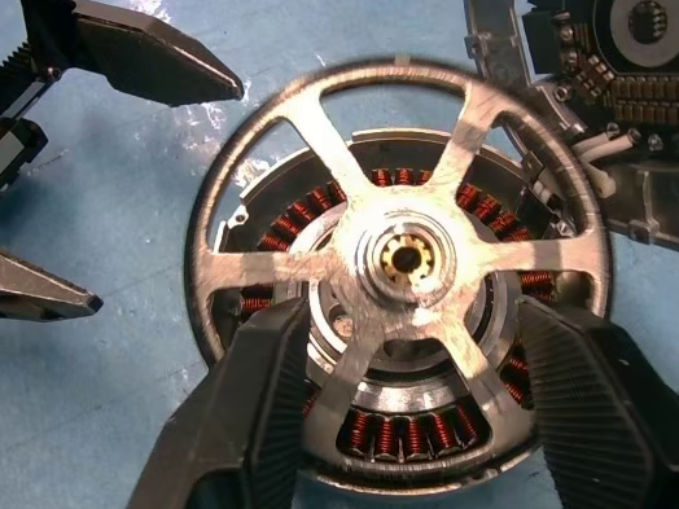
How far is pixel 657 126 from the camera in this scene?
9.6 cm

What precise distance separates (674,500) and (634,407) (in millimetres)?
11

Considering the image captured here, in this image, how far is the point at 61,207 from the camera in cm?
19.3

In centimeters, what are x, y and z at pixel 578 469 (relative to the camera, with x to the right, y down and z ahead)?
(3.5, 3.2, 7.3)

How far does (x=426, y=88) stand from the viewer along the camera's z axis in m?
0.11

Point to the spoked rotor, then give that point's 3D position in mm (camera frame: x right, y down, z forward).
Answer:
[414, 255], at (14, 0, 95)

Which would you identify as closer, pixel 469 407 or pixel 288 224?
pixel 469 407

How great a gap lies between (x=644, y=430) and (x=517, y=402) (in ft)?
0.15

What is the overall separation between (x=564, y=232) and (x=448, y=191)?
31mm

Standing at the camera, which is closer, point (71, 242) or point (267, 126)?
point (267, 126)

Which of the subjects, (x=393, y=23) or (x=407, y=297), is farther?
(x=393, y=23)

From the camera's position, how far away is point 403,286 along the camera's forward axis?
0.10 meters

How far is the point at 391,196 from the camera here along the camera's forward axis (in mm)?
97

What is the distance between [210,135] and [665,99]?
0.16 meters

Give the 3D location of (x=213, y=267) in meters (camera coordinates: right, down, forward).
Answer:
(-0.025, 0.003, 0.104)

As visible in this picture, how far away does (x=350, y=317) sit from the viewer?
0.10 metres

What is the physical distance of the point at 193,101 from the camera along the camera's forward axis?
0.16 m

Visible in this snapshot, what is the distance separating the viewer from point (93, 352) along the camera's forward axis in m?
0.16
